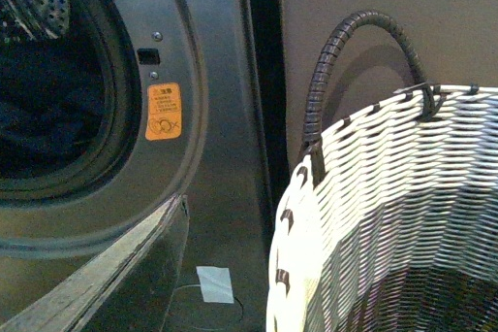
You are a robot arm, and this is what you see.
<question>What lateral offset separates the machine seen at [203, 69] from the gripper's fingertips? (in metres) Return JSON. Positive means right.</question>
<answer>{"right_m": -0.099}</answer>
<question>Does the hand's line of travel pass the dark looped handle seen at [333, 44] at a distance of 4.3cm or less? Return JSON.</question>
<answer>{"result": true}</answer>
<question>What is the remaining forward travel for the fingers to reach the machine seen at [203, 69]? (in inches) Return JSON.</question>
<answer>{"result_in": 9.4}</answer>
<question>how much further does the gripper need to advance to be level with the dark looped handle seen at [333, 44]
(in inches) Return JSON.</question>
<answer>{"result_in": 6.9}</answer>
